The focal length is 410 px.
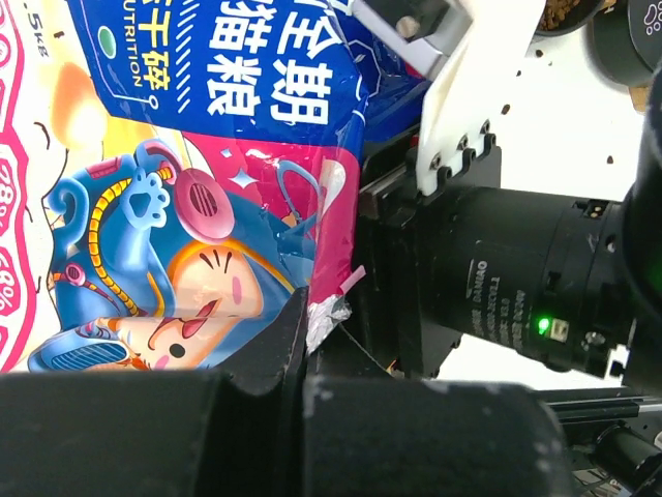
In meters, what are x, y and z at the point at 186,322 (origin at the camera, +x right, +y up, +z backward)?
(-0.064, -0.031, -0.183)

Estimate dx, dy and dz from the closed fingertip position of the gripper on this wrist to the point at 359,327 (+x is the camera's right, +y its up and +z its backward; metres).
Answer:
(0.016, -0.010, 0.000)

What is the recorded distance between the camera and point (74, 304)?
190 millimetres

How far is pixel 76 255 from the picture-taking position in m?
0.187

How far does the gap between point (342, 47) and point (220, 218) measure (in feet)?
0.276

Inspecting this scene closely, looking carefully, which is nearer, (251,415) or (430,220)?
(251,415)

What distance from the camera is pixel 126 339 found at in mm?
189

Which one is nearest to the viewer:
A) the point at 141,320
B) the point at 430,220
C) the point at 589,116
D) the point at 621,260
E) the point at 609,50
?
the point at 621,260

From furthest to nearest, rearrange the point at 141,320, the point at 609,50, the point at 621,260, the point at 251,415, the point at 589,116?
1. the point at 589,116
2. the point at 609,50
3. the point at 141,320
4. the point at 621,260
5. the point at 251,415

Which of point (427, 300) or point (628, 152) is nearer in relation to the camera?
point (427, 300)

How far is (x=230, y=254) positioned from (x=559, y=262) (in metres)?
0.125

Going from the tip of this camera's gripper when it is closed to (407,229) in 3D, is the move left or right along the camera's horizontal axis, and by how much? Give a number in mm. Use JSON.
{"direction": "right", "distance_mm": 29}

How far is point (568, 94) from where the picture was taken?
0.414m

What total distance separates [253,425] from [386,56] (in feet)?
0.441

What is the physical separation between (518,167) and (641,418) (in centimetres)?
36.9

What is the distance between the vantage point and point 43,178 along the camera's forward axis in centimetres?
18.1

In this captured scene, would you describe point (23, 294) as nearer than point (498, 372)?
Yes

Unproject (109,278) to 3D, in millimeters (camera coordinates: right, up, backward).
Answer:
(-101, -11, -186)

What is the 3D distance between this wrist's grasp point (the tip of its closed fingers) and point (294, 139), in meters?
0.062

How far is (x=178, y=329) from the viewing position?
0.183 metres

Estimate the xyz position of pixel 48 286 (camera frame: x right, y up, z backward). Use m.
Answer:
(-0.133, -0.016, -0.191)

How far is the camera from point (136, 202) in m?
0.180

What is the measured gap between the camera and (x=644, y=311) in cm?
9.9

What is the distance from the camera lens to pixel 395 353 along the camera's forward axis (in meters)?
0.164

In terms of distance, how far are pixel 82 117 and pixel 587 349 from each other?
0.210 m

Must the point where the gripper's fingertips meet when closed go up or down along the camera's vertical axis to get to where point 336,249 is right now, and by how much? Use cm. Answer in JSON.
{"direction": "up", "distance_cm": 1.8}

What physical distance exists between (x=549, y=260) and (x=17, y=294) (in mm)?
225
